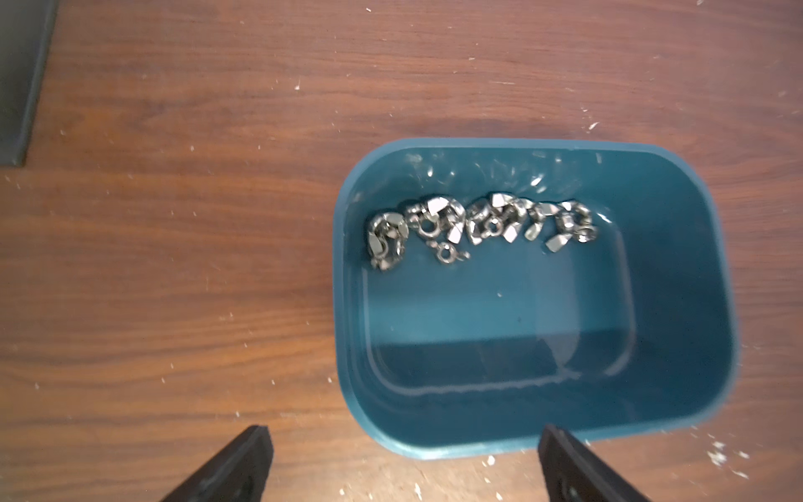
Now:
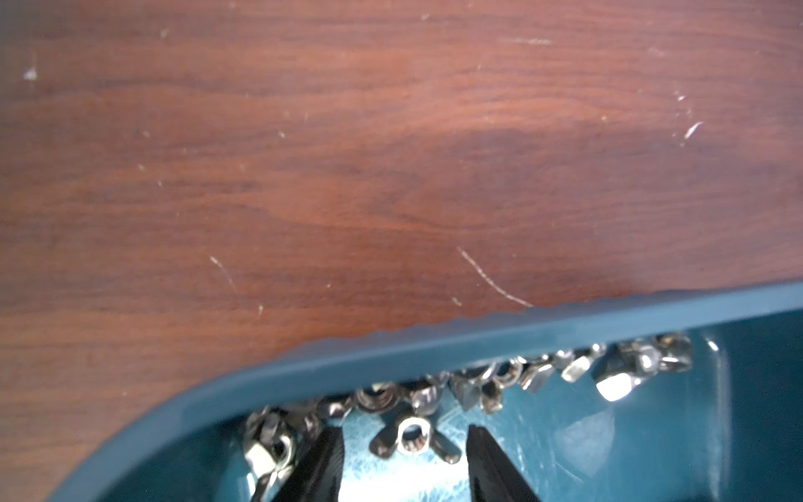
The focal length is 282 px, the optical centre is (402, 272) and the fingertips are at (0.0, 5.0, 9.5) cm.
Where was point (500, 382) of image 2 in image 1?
[491, 232]
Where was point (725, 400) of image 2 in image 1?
[624, 260]
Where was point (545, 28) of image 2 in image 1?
[511, 77]
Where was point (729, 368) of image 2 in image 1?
[622, 238]
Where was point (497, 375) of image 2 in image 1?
[490, 229]
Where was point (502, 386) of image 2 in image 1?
[492, 234]
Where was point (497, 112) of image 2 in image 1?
[488, 111]
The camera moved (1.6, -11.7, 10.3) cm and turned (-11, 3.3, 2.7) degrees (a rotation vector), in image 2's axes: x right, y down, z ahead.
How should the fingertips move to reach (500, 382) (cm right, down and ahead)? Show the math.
Same point in image 1: (491, 232)
Lens distortion: small
With the camera's turn undone = (491, 232) rotated by (11, -3.3, -2.7) degrees = (474, 172)
Disparity in y = 172 - 382 = -210 px
Pixels from centre = 172 - 272 = -100 px
Depth = (focal length * move down - pixels from centre * move ahead) / disparity = (282 * (-11.7) - (-100) * 10.3) / (-210) = (-3299.4 - (-1030)) / (-210) = -2269.4 / (-210) = 10.8 cm
Right of the camera: about 3.8 cm
Down from the camera: about 3.9 cm
Offset = (right, down, depth) - fingertips = (3.8, 3.9, 10.8) - (0.0, 5.0, 9.5) = (3.8, -1.1, 1.3) cm
Between the fingers? no
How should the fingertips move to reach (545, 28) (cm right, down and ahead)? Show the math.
Same point in image 1: (511, 77)
Lens distortion: small
With the camera's turn undone = (511, 77) rotated by (11, -3.3, -2.7) degrees = (498, -16)
Disparity in x = 498 - 545 = -47 px
Pixels from centre = 498 - 402 = 96 px
Depth = (focal length * move right - pixels from centre * move ahead) / disparity = (282 * 1.6 - 96 * 10.3) / (-47) = (451.2 - 988.8) / (-47) = -537.6 / (-47) = 11.4 cm
Right of the camera: about 5.8 cm
Down from the camera: about -9.3 cm
Offset = (right, down, depth) - fingertips = (5.8, -9.3, 11.4) - (0.0, 5.0, 9.5) = (5.8, -14.3, 1.9) cm
Between the fingers? no
